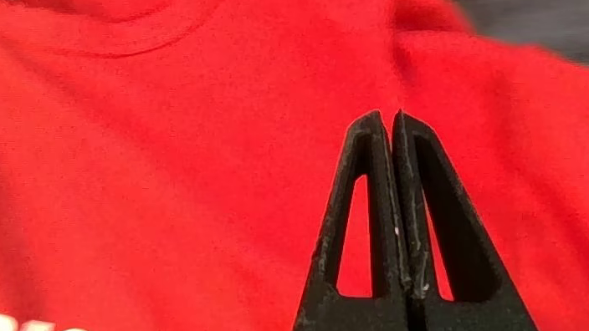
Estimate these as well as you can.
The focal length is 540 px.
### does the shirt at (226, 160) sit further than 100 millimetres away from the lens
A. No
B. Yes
B.

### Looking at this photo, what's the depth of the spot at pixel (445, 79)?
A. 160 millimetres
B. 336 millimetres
A.

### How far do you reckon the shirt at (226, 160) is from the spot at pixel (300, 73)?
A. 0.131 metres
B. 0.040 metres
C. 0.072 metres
B.

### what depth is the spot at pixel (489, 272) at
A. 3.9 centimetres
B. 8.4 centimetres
B.

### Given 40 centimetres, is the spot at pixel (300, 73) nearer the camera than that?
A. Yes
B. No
A.

